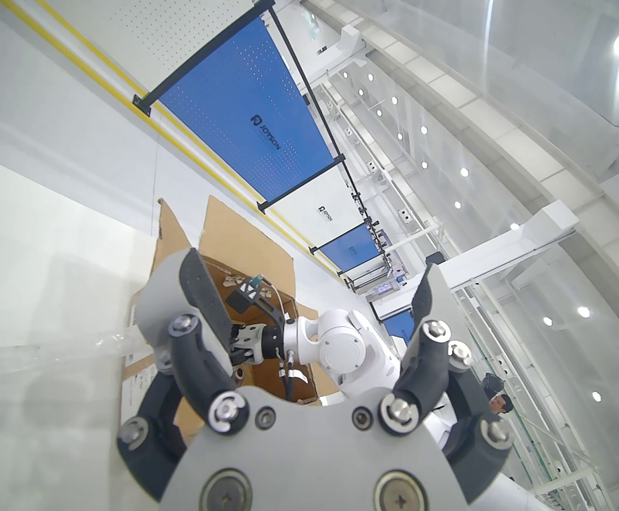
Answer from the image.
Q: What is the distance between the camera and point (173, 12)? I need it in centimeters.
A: Estimated at 125.9 cm.
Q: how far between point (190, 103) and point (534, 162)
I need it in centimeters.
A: They're about 811.9 cm apart.
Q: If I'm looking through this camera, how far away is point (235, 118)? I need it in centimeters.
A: Point (235, 118) sits about 190.8 cm away.
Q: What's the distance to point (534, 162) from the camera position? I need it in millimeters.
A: About 5823 mm from the camera.
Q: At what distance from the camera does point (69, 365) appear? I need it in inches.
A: It's 10.8 in away.
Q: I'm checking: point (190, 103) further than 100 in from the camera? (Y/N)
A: N
